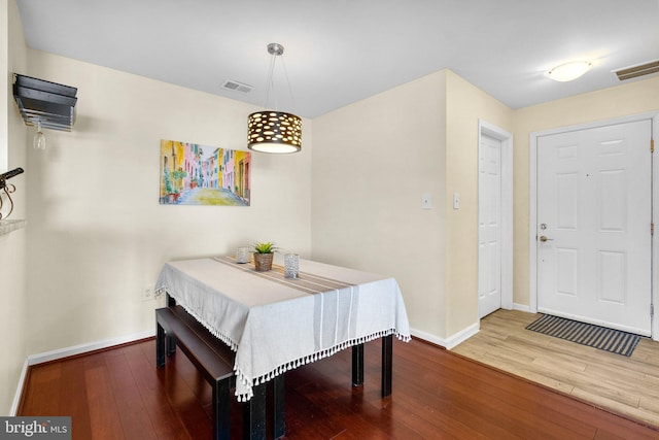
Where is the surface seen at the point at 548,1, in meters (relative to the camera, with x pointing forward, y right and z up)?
(1.84, 1.30, 1.30)

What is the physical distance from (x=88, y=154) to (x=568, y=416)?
3.89m

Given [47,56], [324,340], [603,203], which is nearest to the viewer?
[324,340]

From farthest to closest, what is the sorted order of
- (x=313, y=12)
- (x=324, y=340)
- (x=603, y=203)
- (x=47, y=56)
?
(x=603, y=203) → (x=47, y=56) → (x=313, y=12) → (x=324, y=340)

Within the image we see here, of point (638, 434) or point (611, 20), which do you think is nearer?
point (638, 434)

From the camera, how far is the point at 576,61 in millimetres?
2531

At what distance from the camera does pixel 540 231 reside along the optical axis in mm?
3609

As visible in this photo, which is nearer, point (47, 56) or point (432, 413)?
point (432, 413)

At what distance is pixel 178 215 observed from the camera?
306 cm

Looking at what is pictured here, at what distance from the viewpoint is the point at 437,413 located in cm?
186

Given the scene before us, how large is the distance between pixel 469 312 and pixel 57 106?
3.58 meters

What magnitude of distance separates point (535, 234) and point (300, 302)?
3.31m

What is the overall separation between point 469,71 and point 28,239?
3.80 meters

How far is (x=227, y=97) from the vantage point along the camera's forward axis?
3348 mm

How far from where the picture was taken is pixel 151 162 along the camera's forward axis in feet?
9.50

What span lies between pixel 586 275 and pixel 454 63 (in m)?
2.64

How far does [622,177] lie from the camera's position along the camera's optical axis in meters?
3.06

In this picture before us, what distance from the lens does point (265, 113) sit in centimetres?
204

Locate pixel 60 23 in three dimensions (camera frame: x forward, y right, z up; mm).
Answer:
(2064, -1788, 1306)

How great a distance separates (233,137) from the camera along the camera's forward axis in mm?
3418

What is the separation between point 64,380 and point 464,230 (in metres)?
3.37

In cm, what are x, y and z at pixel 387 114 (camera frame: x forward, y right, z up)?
(318, 60, 108)

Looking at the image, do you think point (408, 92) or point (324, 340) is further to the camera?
point (408, 92)
